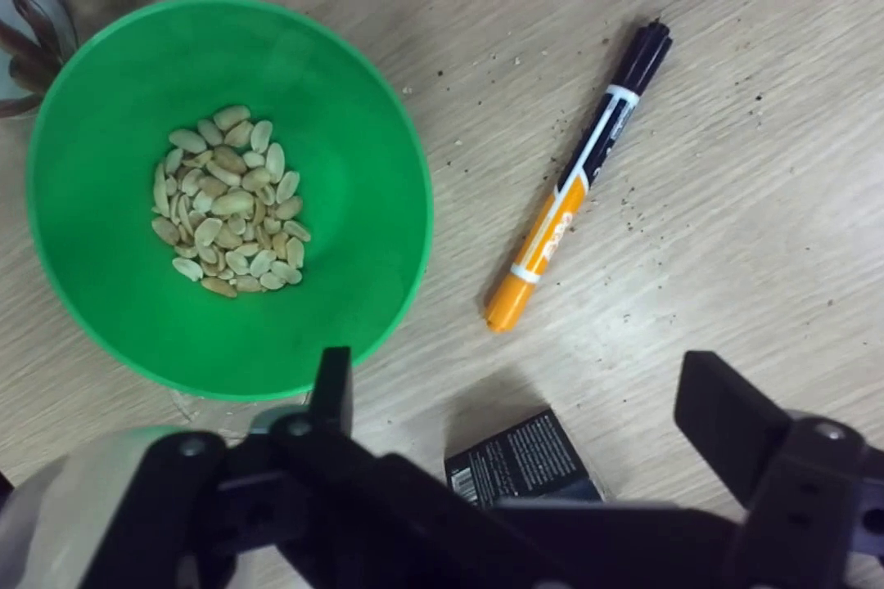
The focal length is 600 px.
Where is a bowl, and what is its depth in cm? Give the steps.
Pixel: (195, 56)
Edges: (27, 200), (431, 200)
Span in pixels = 431 - 27 = 404 px
Real span: about 15.4 cm
Distance = focal length * real span / span in pixels = 600 * 15.4 / 404 = 22.9 cm
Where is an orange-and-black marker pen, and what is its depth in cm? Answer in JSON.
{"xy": [653, 42], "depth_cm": 27.2}
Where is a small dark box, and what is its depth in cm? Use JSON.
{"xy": [525, 463], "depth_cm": 30.5}
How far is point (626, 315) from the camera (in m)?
0.324
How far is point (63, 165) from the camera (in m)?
0.238
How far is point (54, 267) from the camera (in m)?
0.236
